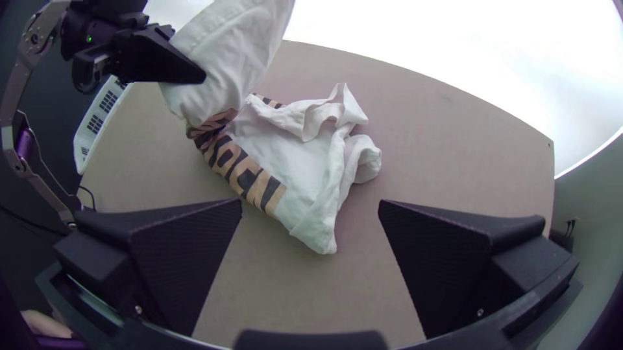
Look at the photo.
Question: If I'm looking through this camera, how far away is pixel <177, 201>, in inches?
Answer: ~14.3 in

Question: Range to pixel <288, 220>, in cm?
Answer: ~28.2 cm

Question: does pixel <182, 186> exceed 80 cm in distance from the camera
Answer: no

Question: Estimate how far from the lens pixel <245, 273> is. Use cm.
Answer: ~29.2 cm

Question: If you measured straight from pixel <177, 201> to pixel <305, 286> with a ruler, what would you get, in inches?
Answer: ~11.0 in

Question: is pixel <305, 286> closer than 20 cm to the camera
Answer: no

